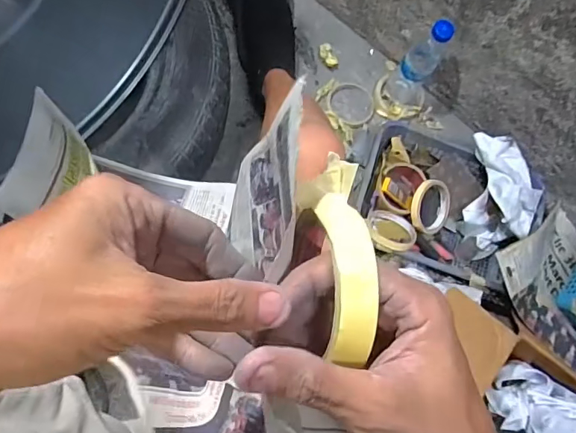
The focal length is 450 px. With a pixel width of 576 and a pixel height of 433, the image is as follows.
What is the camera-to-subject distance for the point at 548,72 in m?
0.65

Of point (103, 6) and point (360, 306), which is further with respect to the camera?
point (103, 6)

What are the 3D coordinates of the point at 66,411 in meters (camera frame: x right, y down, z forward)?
(-0.183, 0.161, 0.371)

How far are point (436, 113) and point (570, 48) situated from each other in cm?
26.7

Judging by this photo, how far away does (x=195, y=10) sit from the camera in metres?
0.63

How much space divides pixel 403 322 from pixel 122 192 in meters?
0.14

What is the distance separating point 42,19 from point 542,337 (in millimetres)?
848

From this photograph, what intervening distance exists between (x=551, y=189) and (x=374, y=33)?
0.44 m

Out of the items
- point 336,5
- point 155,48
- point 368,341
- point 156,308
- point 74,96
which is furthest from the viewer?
point 336,5

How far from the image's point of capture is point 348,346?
0.670 feet

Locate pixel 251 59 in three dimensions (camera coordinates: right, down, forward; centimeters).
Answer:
(-6.4, -27.0, 77.2)

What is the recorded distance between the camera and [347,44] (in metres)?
0.84

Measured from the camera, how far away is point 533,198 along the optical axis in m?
0.71

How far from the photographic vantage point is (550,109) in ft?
2.29

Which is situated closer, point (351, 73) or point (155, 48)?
point (155, 48)

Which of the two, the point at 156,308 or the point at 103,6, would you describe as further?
the point at 103,6

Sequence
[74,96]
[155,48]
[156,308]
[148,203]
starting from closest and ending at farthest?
[156,308]
[148,203]
[155,48]
[74,96]

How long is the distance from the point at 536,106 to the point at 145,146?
1.968ft

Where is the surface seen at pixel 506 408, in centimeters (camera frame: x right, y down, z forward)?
(33.3, 29.3, 68.4)

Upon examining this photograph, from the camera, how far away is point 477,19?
0.66 meters

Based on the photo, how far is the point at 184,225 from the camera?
198 millimetres

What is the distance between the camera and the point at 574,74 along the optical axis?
632 mm

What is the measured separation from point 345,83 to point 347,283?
0.69 meters
